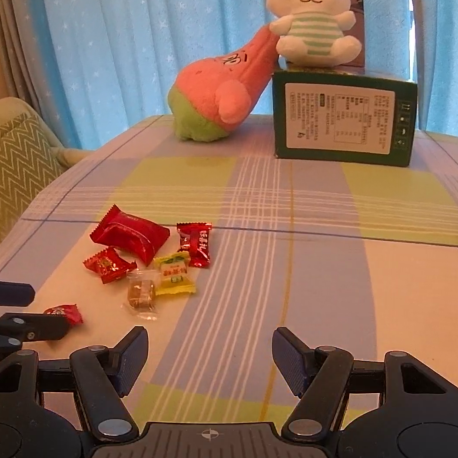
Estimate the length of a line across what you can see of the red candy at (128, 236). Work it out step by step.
True size ≈ 3.3 cm
Opposite edges: (123, 249), (138, 217)
Size in the image = √((138 - 123)² + (249 - 217)²) = 35 px
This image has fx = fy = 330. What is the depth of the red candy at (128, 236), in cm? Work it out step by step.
Depth = focal length × true size / size in the image = 330 × 3.3 / 35 = 31.1 cm
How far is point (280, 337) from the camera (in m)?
0.119
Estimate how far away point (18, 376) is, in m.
0.076
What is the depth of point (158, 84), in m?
0.898
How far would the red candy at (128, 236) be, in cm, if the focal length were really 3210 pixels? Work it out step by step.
Depth = focal length × true size / size in the image = 3210 × 3.3 / 35 = 302.7 cm
